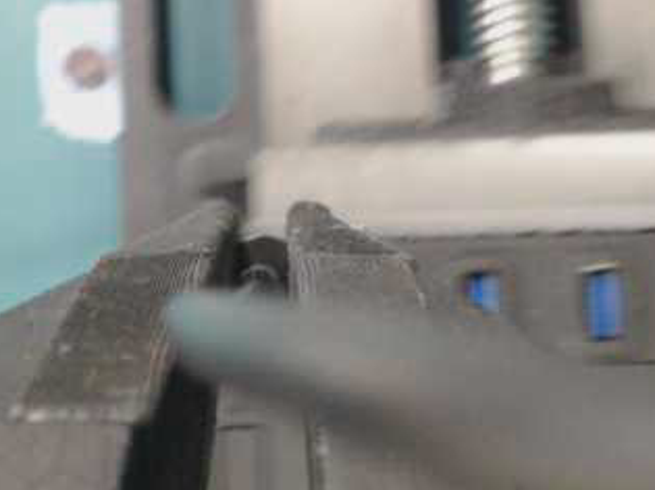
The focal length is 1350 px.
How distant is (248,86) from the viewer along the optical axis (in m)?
0.280

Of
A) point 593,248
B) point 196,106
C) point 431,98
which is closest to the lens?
point 593,248

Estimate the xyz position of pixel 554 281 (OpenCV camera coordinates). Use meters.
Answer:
(0.039, 0.006, 0.231)

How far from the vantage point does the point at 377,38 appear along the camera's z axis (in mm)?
263

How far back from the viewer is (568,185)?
23.4cm

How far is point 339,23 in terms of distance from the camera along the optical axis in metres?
0.263

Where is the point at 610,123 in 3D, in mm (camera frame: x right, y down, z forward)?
(50, -21, 238)

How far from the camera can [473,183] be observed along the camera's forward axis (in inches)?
9.23

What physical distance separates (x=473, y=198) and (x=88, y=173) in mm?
95

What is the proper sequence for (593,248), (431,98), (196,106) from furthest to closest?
(196,106)
(431,98)
(593,248)

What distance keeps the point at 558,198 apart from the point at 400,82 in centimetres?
4.5

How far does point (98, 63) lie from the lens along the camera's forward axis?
29.2 cm

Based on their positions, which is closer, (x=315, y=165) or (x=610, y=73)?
(x=315, y=165)

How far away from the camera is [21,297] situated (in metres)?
0.286

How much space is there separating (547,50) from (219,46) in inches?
3.07

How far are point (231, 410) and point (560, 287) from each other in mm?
60

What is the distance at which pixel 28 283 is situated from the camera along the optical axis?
11.29 inches

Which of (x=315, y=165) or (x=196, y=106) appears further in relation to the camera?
(x=196, y=106)

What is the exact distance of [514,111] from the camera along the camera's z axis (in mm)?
241

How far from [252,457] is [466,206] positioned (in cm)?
5.6

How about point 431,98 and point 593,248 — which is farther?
point 431,98

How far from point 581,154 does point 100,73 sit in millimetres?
111

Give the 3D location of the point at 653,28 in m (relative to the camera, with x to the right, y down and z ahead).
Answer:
(0.064, -0.042, 0.263)
